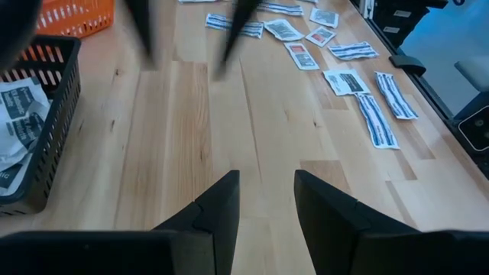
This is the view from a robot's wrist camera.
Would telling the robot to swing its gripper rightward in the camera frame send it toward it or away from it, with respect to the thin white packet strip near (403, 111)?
toward it
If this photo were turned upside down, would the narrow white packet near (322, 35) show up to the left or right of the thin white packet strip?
right
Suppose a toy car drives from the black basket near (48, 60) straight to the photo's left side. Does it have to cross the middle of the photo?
no
